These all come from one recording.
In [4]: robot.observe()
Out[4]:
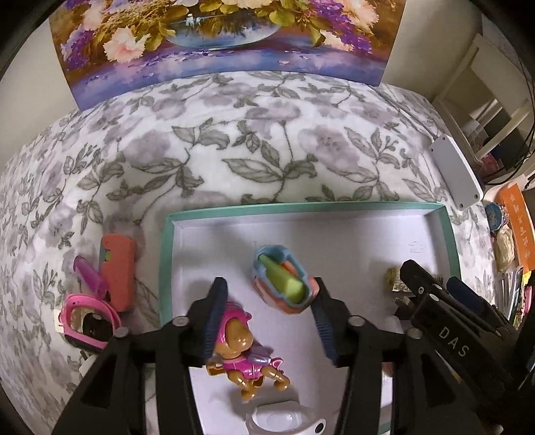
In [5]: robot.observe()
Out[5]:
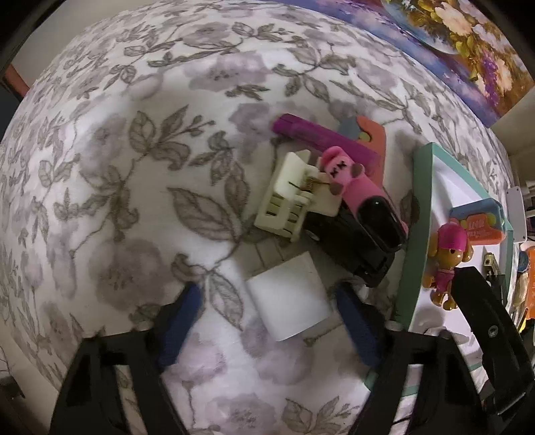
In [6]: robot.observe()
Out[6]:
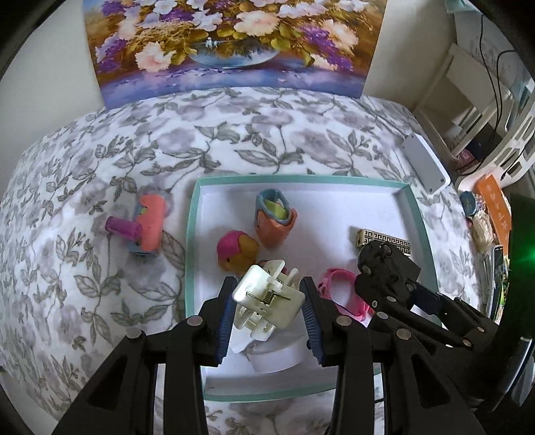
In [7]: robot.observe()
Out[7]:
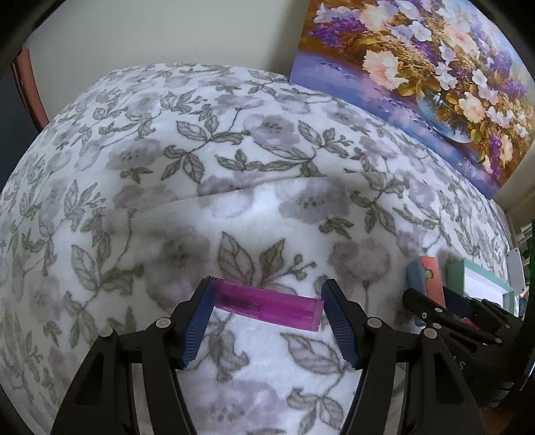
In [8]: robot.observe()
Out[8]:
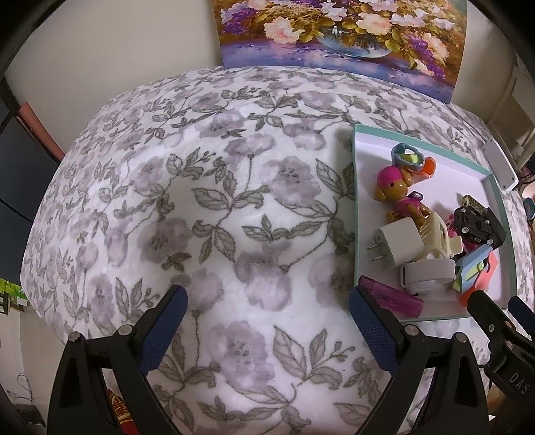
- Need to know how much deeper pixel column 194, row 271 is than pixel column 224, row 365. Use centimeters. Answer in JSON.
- {"answer_cm": 4.0}
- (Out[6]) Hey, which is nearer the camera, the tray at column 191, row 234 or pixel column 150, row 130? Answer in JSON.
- {"answer": "tray at column 191, row 234"}
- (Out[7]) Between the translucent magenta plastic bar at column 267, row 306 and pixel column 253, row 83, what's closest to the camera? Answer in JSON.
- {"answer": "translucent magenta plastic bar at column 267, row 306"}
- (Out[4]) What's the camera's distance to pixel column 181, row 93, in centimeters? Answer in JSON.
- {"answer_cm": 22.9}
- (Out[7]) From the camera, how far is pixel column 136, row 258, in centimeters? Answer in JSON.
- {"answer_cm": 14.0}
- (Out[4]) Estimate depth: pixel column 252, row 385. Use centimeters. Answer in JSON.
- {"answer_cm": 11.6}
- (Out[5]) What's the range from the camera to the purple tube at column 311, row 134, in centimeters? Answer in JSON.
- {"answer_cm": 12.9}
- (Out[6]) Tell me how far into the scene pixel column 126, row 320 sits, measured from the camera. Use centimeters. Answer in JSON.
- {"answer_cm": 17.6}
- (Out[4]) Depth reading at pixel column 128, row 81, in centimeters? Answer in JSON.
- {"answer_cm": 21.7}
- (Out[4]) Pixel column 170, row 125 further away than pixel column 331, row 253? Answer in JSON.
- {"answer": true}
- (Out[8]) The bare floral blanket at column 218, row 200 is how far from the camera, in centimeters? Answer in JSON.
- {"answer_cm": 23.0}
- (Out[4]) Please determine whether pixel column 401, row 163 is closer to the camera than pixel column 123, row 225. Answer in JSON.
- {"answer": false}
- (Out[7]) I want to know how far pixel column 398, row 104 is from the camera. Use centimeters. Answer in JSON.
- {"answer_cm": 25.8}
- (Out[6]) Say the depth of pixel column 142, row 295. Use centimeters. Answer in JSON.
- {"answer_cm": 18.9}
